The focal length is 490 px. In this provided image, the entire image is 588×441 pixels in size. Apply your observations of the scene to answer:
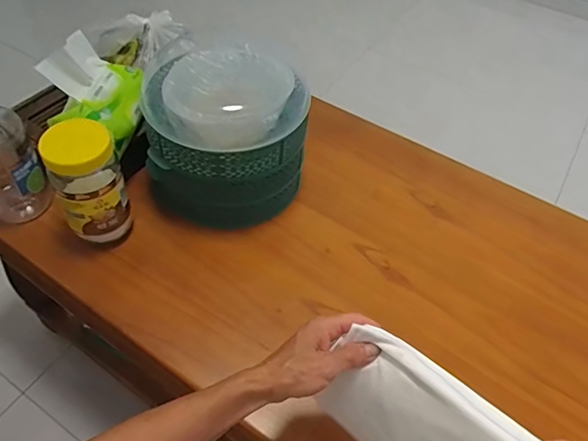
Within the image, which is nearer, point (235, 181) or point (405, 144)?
point (235, 181)

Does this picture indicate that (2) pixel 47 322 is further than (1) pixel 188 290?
Yes

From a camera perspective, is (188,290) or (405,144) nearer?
(188,290)

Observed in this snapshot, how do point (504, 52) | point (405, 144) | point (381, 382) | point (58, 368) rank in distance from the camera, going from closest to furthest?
point (381, 382), point (405, 144), point (58, 368), point (504, 52)

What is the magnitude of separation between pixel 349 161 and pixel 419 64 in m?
1.272

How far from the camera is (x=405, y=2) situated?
216.4 centimetres

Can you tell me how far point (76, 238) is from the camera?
2.204ft

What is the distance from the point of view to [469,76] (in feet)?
6.072

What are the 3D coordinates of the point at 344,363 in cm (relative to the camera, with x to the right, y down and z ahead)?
(4.4, 12.3, 42.2)

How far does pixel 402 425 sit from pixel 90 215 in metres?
0.439

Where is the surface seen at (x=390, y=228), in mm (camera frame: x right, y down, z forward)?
(144, 12, 740)

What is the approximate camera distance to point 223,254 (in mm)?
684

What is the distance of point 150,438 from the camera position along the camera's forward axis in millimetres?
368

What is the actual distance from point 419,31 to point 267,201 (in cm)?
176.2

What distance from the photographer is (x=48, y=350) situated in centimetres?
105.7

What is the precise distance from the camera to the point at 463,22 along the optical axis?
2.195 m

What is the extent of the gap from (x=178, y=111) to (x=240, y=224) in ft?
0.624

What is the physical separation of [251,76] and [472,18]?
190.0 cm

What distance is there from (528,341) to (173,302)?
473mm

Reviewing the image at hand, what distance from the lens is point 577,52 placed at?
1.959m

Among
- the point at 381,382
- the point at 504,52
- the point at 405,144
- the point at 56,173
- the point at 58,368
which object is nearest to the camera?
the point at 381,382

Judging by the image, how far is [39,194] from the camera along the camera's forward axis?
68.0cm

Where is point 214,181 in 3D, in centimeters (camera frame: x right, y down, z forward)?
(-10.6, -5.2, 64.4)
